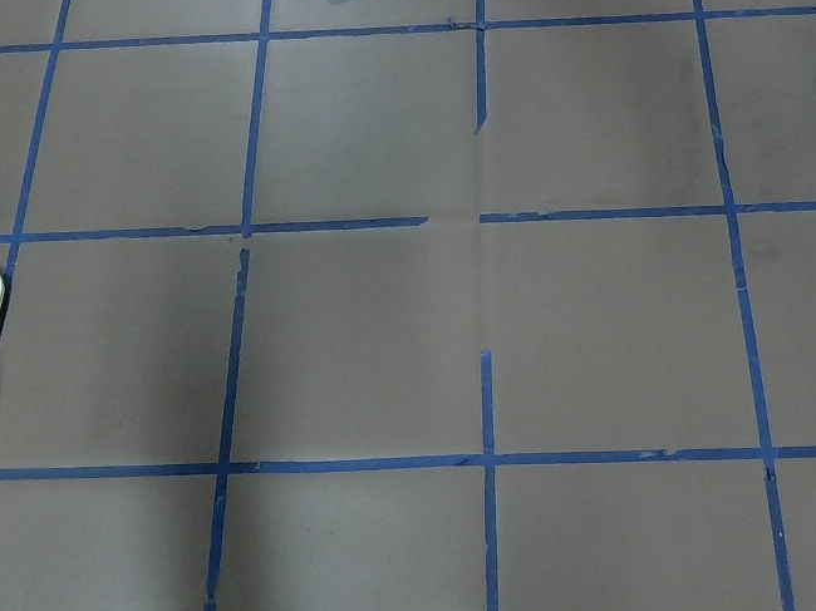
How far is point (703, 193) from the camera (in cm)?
88.4
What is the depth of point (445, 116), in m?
0.939
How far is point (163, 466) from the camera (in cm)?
79.9
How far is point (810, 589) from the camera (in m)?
0.727
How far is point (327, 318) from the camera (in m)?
0.851
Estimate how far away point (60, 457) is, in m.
0.804
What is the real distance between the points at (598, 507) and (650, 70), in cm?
45.8
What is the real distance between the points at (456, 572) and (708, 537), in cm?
21.7
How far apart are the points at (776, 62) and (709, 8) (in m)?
0.097
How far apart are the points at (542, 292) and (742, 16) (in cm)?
39.5
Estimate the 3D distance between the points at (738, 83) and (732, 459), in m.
0.399
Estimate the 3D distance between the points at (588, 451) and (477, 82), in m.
0.408
